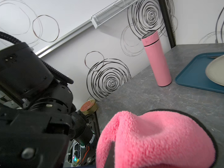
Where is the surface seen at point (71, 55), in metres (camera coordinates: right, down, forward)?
(-0.232, -0.156, 0.635)

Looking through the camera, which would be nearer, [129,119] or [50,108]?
[129,119]

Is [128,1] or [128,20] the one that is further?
[128,20]

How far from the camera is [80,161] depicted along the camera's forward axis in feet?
1.224

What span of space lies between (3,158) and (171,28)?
911 millimetres

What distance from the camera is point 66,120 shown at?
0.373 ft

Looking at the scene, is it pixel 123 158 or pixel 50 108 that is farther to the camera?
pixel 50 108

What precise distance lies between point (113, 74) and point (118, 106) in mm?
263

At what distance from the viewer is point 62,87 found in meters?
0.206

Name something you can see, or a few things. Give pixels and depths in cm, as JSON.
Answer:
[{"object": "cloth", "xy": [160, 138], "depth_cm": 6.7}]

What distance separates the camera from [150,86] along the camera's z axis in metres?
0.511

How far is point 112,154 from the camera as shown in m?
0.068

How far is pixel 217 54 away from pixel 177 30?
1.223 ft

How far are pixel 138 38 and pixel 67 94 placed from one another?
0.651m

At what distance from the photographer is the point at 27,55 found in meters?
0.172

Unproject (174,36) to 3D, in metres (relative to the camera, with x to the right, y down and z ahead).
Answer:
(0.467, -0.332, 0.736)

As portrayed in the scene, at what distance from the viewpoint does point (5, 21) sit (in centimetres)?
53.1

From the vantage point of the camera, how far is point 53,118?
0.110m
